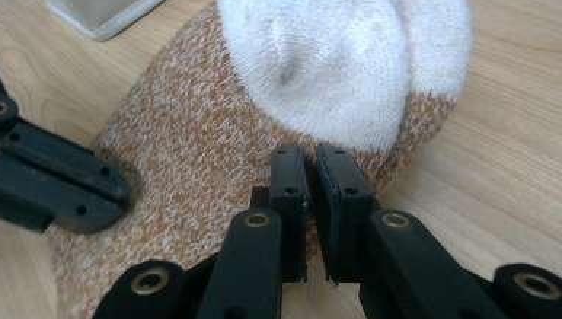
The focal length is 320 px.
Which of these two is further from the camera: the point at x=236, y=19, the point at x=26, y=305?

point at x=26, y=305

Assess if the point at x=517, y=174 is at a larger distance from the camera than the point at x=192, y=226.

Yes.

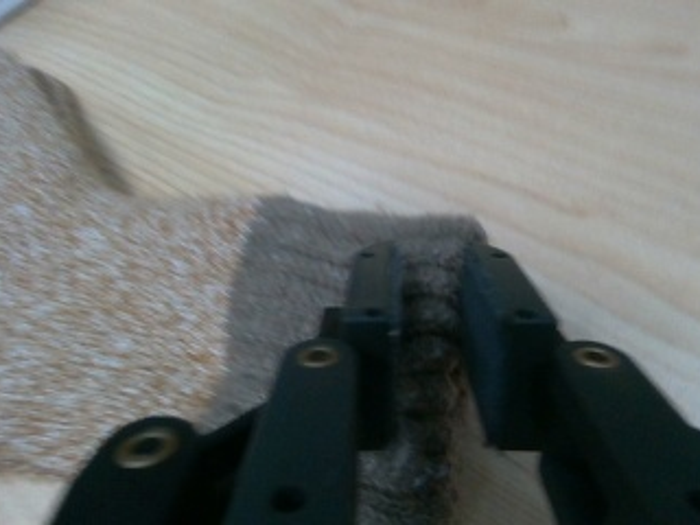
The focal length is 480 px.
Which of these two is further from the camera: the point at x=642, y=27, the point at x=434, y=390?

point at x=642, y=27

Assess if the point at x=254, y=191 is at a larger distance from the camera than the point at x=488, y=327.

Yes.

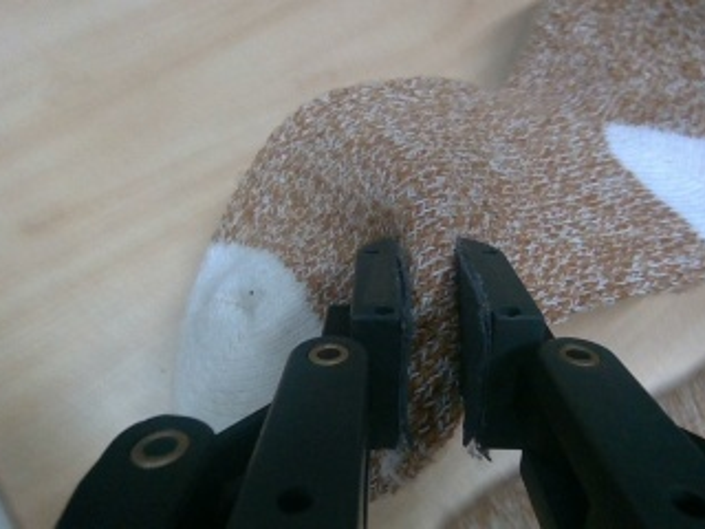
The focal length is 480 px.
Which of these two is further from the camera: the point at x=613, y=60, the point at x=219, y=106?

point at x=219, y=106

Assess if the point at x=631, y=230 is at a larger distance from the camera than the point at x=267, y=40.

No.

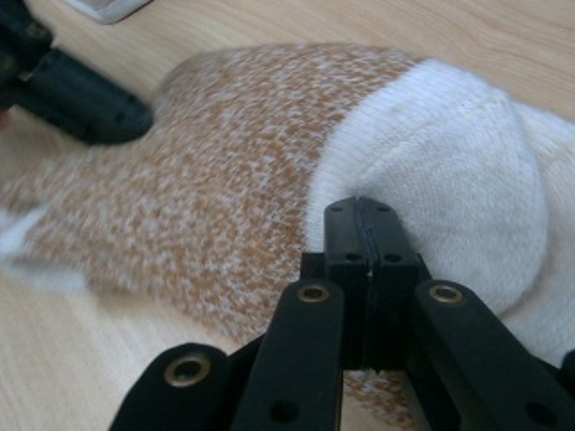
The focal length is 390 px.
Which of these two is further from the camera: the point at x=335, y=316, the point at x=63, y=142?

point at x=63, y=142

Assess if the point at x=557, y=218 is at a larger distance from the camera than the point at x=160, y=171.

No.

